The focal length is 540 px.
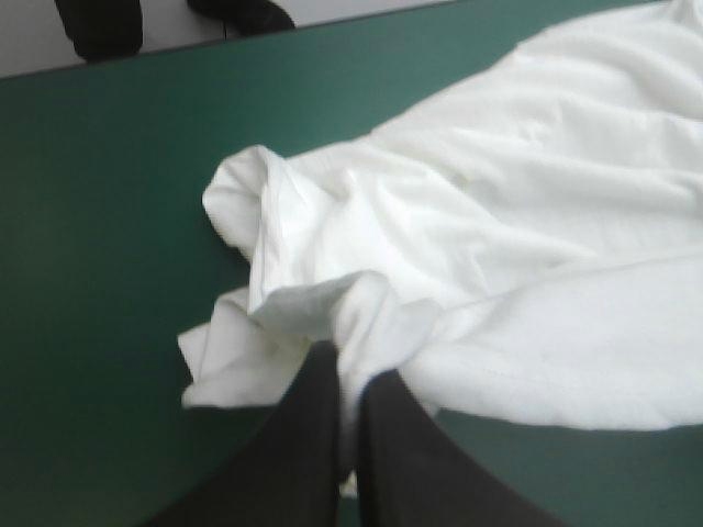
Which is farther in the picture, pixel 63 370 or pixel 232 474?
pixel 63 370

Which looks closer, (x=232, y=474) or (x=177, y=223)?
(x=232, y=474)

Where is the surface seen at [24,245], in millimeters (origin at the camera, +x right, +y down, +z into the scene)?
(-176, 5, 300)

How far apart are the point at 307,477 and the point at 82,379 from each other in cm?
24.7

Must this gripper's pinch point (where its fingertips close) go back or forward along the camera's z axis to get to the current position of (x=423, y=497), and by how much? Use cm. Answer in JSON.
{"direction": "back", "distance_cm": 5.7}

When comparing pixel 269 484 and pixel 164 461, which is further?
pixel 164 461

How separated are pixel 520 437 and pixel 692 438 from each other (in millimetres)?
88

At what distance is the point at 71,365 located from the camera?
0.913 feet

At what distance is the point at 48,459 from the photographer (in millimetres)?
265

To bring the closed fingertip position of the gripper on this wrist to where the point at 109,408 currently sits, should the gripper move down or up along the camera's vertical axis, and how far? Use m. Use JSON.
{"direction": "down", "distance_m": 0.055}

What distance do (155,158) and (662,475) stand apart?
0.32 metres

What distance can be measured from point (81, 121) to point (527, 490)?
1.034ft

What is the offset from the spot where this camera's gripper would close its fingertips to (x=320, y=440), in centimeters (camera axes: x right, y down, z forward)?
(-0.5, -0.2, -4.2)

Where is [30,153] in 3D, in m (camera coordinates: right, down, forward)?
(-0.182, -0.048, 0.315)

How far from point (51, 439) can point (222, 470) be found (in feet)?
0.80

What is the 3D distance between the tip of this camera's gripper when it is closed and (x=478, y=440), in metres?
0.18

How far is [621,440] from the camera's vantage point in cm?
27.9

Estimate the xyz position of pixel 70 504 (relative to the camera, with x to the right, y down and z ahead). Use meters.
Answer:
(-0.130, 0.127, 0.259)

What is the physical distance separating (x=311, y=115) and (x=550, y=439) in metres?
0.22

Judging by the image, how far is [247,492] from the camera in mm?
65

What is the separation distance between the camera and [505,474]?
0.27m

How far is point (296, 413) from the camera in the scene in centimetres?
8.6

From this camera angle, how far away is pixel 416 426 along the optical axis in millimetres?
82

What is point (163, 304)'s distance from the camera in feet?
0.95

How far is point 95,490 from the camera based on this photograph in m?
0.26
